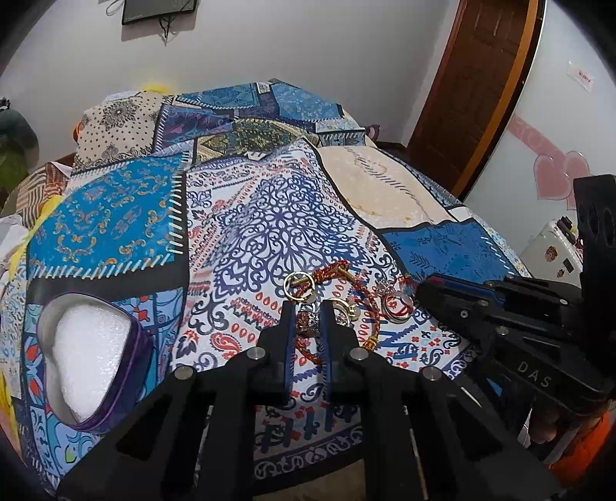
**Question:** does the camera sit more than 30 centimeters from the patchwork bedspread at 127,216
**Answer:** no

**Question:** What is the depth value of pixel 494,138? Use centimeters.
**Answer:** 77.7 centimeters

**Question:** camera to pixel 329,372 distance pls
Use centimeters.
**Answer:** 7.4 centimeters

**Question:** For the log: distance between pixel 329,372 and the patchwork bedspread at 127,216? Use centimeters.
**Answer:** 24.5 centimeters

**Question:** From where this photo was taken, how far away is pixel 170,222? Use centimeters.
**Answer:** 20.5 centimeters

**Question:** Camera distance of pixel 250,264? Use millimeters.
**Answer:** 145 millimeters

